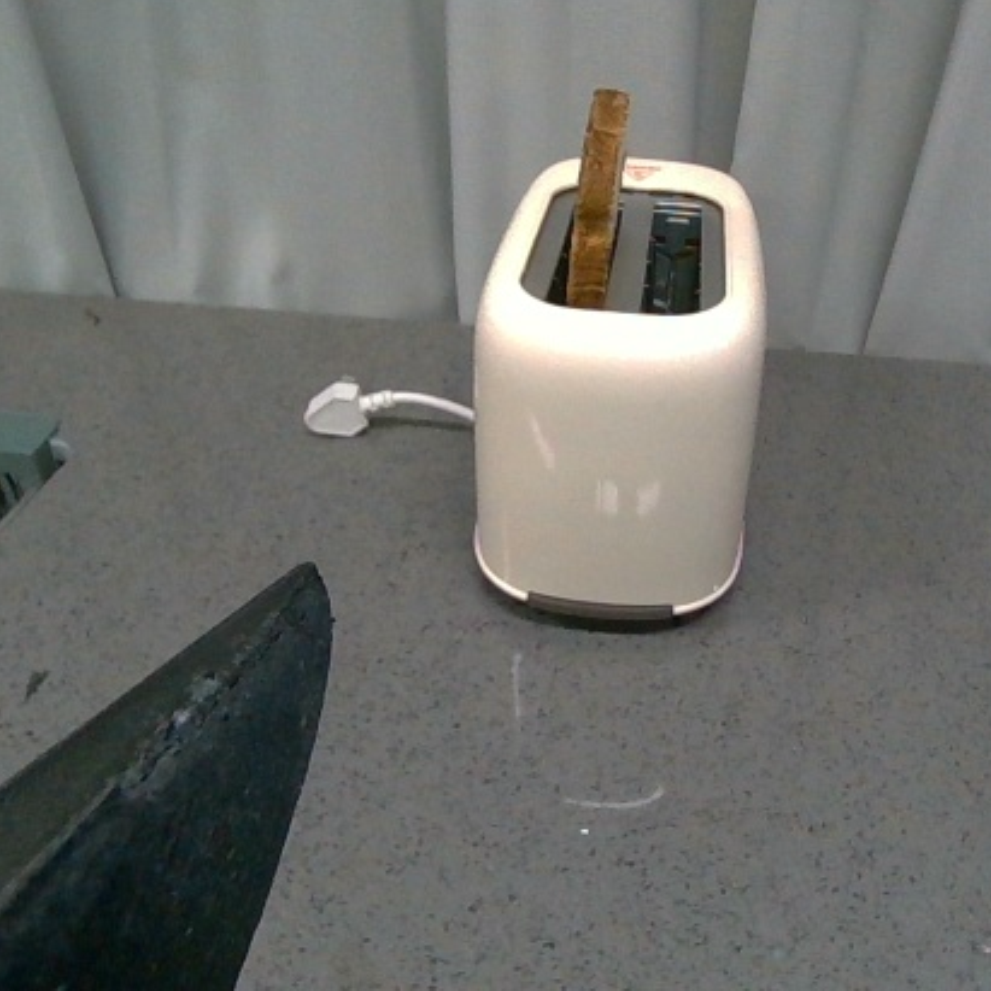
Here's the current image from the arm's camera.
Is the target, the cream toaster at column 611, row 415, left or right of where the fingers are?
left
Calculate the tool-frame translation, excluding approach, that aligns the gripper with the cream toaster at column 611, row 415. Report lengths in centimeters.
left: 2.0 centimeters, down: 13.1 centimeters
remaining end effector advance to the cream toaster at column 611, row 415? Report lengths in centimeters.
27.3 centimeters
